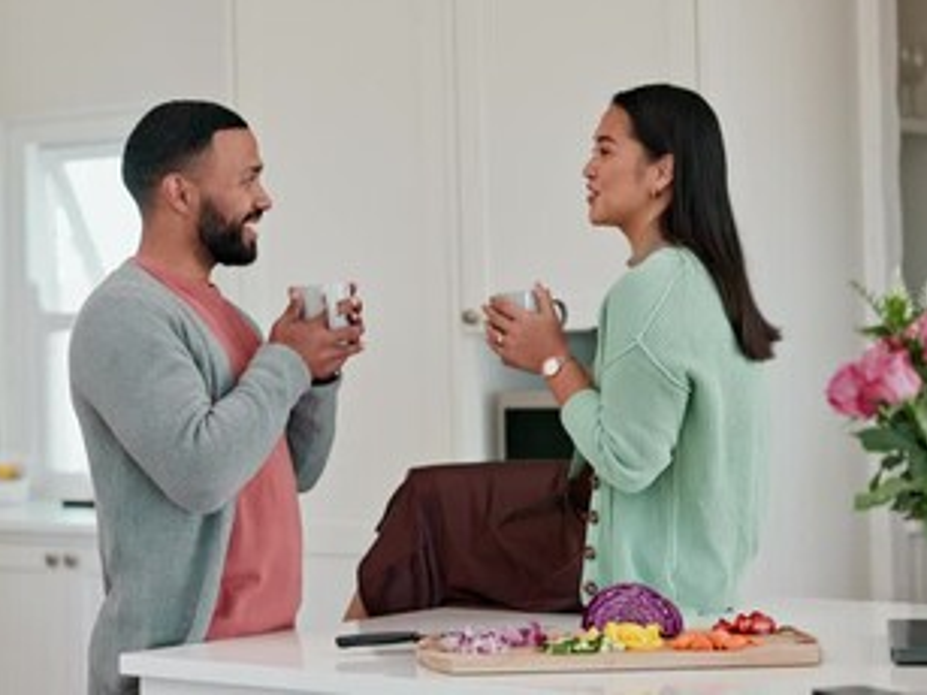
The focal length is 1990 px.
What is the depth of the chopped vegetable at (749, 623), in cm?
216.0
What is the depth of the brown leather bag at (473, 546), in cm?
283.8
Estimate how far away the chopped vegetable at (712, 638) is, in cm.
209.2
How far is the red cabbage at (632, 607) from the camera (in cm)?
216.2
